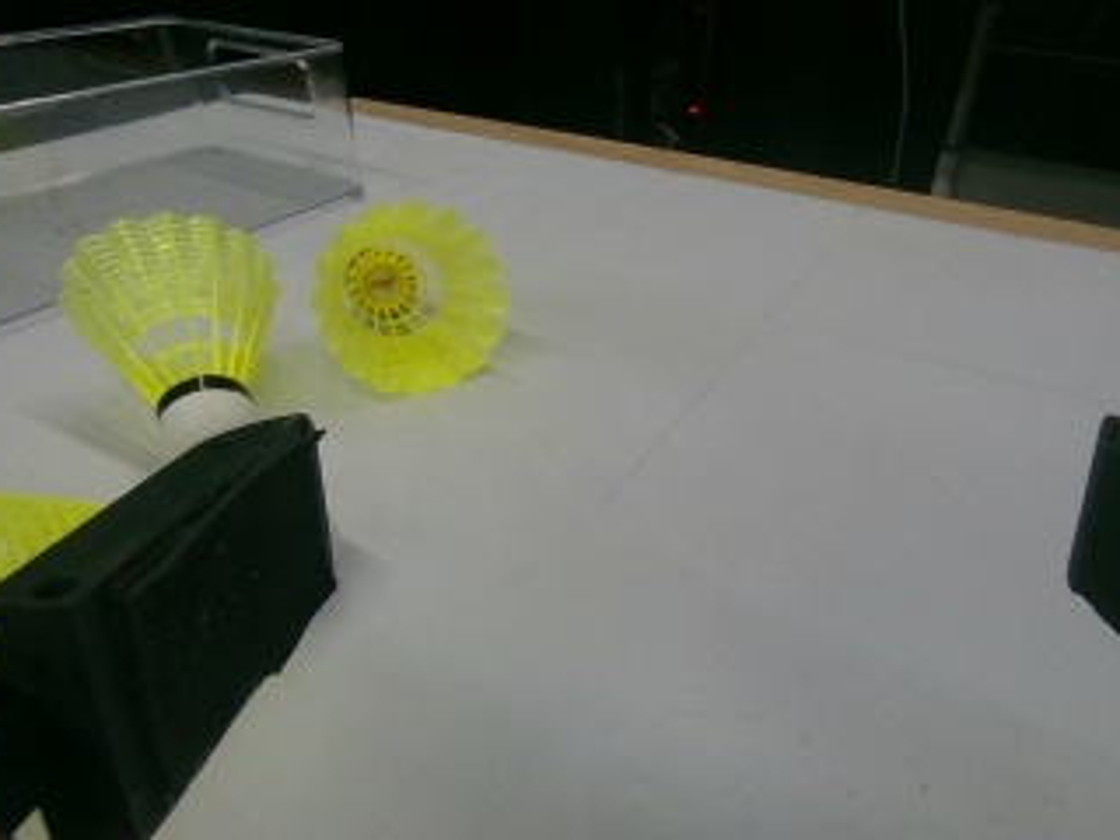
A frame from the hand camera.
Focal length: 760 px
Width-wise, the yellow shuttlecock at pixel column 411, row 292 comes in at 6.2 cm.
